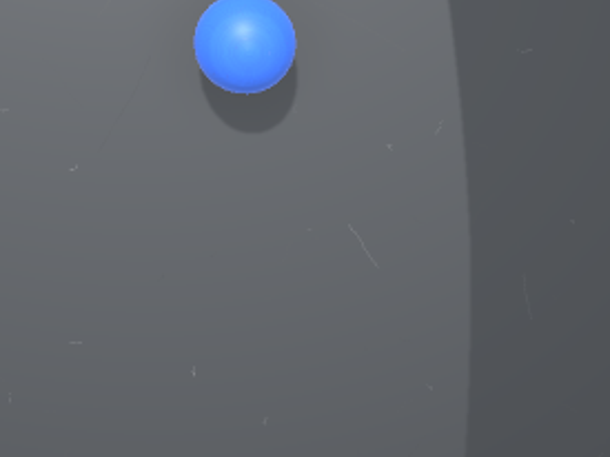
A straight line from pixel column 1, row 262 to the ball at column 245, row 43 would be nine inches long.
In this image, the depth of the ball at column 245, row 43 is roughly fifteen inches.
A straight line from pixel column 291, row 3 to pixel column 313, row 245 would be six inches long.
Pixel column 464, row 391 lies at roughly twenty-two inches from the camera.
Pixel column 291, row 3 is at a depth of seventeen inches.
